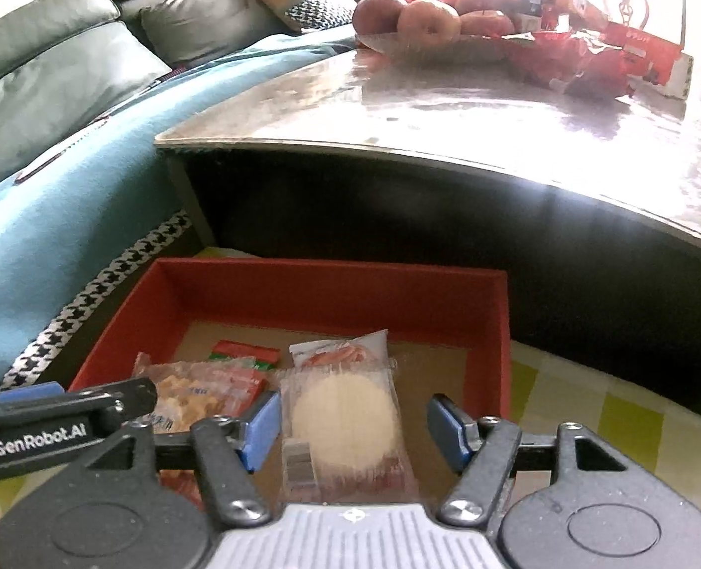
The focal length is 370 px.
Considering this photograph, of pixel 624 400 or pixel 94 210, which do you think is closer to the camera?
pixel 624 400

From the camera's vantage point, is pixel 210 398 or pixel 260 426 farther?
pixel 210 398

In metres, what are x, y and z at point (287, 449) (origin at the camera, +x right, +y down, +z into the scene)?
(-0.032, 0.081, 0.169)

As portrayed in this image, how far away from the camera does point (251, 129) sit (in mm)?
278

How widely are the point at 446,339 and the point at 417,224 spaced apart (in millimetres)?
88

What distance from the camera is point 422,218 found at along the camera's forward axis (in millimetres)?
236

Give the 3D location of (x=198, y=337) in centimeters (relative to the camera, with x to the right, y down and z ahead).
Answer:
(-13.7, 4.6, 31.2)

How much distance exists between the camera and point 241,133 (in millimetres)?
274

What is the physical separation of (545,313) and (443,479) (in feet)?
0.427

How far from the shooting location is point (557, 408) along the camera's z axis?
0.702 ft

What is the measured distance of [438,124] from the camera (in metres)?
0.233

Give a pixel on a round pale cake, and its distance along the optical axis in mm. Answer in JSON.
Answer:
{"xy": [345, 424], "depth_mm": 172}

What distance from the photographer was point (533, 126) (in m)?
0.226

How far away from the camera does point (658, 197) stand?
0.151m

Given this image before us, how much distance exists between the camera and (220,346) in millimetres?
294

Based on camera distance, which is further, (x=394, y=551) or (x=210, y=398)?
(x=210, y=398)

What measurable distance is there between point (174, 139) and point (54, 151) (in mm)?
440

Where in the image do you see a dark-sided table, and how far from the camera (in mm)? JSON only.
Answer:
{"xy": [450, 113], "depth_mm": 249}

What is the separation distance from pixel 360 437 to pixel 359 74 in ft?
1.278
